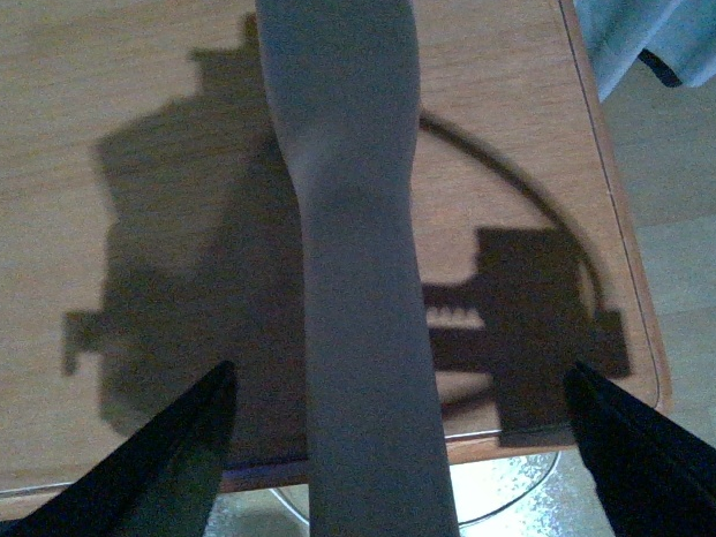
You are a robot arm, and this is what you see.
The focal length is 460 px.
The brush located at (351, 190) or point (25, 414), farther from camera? Point (25, 414)
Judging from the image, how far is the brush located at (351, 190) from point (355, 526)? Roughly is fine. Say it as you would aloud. Sixty-two millimetres
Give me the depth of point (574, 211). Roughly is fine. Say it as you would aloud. One hundred fifty millimetres
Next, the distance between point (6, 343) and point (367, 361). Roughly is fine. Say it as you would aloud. One hundred forty-eight millimetres
